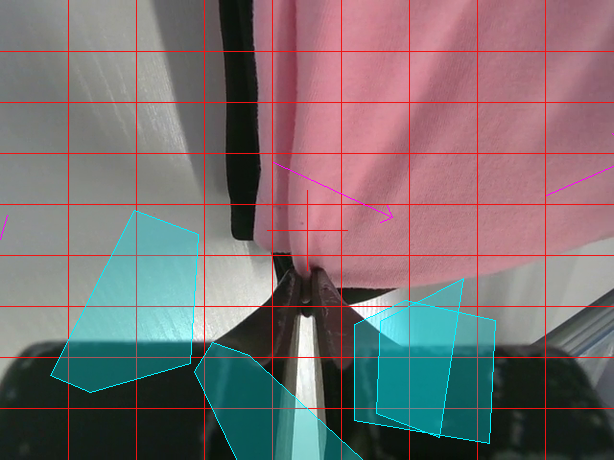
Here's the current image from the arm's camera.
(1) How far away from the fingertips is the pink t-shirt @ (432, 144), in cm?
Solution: about 7.8 centimeters
